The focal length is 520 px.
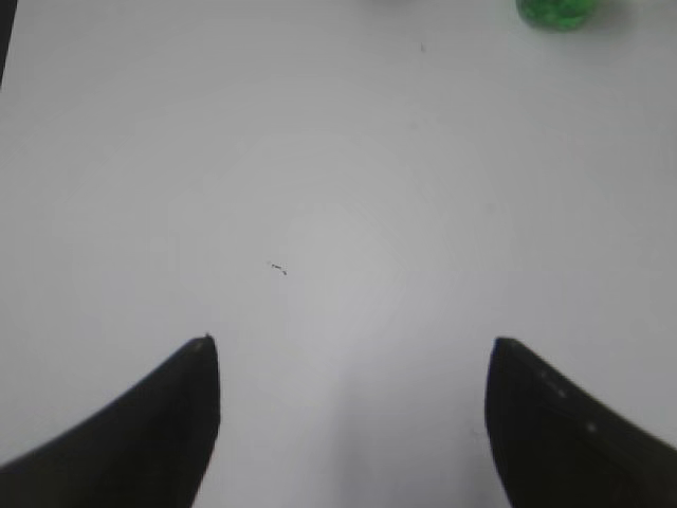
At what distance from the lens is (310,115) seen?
1.190ft

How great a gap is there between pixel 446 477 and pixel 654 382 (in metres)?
0.13

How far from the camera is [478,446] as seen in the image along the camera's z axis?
11.54 inches

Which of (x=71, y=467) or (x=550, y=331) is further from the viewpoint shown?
(x=550, y=331)

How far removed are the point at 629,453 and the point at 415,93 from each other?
0.32 meters

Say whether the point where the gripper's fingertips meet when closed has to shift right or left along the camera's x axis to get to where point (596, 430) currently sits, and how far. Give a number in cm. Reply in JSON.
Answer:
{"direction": "right", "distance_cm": 3.7}

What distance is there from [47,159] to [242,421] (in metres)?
0.23

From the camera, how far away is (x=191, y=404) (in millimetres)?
101

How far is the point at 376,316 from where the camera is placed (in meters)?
0.32

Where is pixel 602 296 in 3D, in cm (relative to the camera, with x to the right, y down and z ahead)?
(15.6, 3.4, 31.3)

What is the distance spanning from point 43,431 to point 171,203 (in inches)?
6.12

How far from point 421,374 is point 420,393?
0.035 ft

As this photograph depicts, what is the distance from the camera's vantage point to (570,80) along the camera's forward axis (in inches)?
14.09

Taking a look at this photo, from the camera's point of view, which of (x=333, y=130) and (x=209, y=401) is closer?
(x=209, y=401)

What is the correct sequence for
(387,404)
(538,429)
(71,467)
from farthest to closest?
(387,404) → (538,429) → (71,467)

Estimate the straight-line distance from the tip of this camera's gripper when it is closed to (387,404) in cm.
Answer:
19.5

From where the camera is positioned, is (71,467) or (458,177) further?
(458,177)

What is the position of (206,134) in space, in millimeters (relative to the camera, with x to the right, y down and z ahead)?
(-94, -73, 363)

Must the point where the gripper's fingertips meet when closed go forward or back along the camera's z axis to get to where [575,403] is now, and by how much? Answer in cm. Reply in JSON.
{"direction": "back", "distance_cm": 3.1}

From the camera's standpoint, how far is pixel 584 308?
1.025 feet

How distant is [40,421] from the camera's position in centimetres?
31.0

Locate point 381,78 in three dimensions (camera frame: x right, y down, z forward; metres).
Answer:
(0.028, -0.114, 0.368)

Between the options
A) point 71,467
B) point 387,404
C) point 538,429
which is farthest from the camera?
point 387,404

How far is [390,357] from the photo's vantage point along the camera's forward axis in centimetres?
31.1

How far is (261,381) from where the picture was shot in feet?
1.02

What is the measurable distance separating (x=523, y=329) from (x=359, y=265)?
0.11 meters

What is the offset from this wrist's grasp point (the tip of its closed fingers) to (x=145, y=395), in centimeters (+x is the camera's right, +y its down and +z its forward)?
(-3.6, -0.6, -3.0)
